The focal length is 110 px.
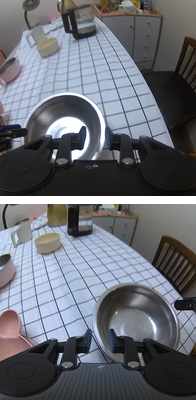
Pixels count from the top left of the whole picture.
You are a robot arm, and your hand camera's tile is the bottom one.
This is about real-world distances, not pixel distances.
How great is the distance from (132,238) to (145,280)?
1054mm

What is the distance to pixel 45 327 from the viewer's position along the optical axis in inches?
8.98

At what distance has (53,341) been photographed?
0.089 metres

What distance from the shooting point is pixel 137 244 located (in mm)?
1113

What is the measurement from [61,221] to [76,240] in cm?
31.8

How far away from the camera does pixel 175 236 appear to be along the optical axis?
2.181 feet

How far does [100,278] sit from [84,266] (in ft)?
0.235

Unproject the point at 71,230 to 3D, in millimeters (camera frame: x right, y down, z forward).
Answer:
(-130, -351, 466)

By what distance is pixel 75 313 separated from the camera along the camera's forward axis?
25.4 centimetres

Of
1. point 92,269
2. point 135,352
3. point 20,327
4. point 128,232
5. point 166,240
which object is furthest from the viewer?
point 128,232

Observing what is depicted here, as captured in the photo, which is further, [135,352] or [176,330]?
[176,330]

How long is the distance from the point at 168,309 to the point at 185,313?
13.0 centimetres

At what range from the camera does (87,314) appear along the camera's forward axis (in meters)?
0.254

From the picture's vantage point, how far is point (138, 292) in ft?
0.831

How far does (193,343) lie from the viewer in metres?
0.220

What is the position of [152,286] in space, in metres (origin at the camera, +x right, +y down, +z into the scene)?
(0.175, -0.052, 0.328)

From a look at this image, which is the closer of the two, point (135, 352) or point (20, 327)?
point (135, 352)

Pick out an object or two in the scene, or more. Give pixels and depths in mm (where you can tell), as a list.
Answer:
- shiny silver steel bowl (136, 315): 259 mm
- pink pot (1, 270)
- white tablecloth (74, 276): 318 mm
- pale pink dish (6, 337): 168 mm
- cream bowl (47, 243): 348 mm
